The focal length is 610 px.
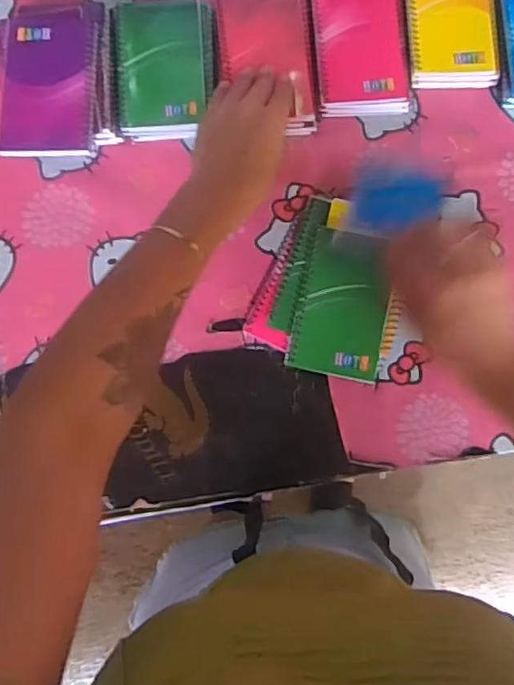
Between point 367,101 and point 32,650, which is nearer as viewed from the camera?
point 32,650

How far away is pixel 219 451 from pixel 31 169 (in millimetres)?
329

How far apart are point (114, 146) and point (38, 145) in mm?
74

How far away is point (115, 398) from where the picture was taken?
16.21 inches

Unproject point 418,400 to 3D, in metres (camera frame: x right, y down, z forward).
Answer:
(0.153, 0.053, 0.563)

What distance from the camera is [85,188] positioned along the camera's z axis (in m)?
0.618

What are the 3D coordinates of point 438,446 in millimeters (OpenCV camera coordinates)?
(170, 95, 554)

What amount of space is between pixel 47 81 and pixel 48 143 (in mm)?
59

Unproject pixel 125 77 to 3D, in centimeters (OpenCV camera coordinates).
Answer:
(-12.2, -25.3, 58.7)

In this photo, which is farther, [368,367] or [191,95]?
[191,95]

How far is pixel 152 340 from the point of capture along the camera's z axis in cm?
43.8

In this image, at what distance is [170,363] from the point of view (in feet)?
1.936

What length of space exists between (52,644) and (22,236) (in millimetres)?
430

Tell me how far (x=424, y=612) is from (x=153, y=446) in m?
0.327

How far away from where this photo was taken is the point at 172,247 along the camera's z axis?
1.516 ft

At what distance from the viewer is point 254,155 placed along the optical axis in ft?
1.661

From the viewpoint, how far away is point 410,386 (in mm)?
566

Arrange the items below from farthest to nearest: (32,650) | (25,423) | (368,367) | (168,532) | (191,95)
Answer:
(168,532), (191,95), (368,367), (25,423), (32,650)

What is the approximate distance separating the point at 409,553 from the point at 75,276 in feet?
1.646

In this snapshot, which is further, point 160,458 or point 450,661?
point 160,458

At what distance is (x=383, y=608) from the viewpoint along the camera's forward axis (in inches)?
12.84

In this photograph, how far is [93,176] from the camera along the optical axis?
61.9cm

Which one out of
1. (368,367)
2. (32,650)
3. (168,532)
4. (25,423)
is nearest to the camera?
(32,650)
